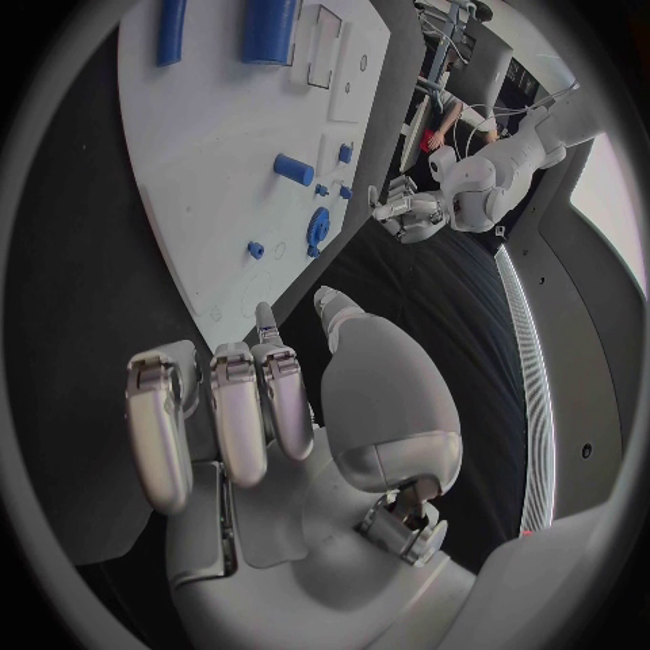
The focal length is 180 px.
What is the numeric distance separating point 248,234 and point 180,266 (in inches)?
2.81

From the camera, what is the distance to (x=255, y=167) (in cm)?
12.8

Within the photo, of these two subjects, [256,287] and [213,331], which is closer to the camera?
[213,331]

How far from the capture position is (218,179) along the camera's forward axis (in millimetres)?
105

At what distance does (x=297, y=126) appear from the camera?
0.147 meters

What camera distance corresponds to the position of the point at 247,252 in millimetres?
172

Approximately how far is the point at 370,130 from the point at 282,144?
12.52 inches

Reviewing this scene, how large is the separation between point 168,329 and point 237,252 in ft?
0.295

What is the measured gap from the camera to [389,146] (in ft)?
1.620

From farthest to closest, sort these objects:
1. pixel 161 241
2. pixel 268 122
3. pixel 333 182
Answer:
pixel 333 182
pixel 268 122
pixel 161 241

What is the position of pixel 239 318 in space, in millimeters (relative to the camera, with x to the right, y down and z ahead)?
(-107, -6, 229)

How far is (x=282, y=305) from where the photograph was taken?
35.9cm

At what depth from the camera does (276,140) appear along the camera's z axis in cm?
13.2

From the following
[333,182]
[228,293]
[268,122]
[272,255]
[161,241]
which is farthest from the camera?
[333,182]

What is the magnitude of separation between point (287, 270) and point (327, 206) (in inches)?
4.74

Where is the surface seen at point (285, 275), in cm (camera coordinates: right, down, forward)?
(-5.6, -6.4, 29.3)

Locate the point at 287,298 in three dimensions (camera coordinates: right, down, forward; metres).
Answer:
(-0.065, -0.042, 0.369)

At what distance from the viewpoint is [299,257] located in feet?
1.023

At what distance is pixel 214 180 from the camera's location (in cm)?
10.3

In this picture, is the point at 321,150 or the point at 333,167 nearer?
the point at 321,150

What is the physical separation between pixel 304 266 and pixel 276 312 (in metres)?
0.088

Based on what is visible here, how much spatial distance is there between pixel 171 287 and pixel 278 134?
14.6 cm

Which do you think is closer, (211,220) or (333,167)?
(211,220)
